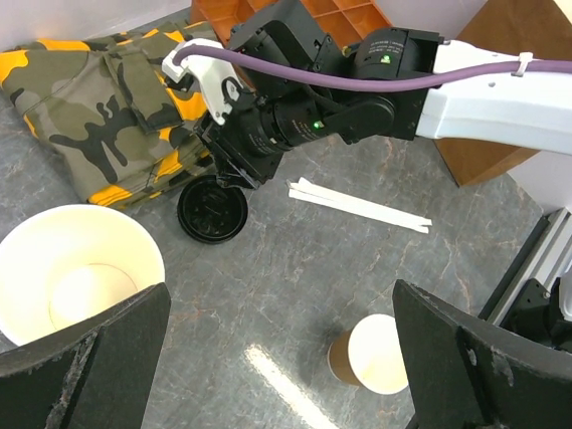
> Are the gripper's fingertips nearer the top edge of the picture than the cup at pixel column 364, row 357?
yes
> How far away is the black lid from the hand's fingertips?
0.399 m
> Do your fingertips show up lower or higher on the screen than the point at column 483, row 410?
higher
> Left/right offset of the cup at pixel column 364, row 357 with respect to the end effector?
0.091 m to the right
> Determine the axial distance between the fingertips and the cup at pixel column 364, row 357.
0.100 m
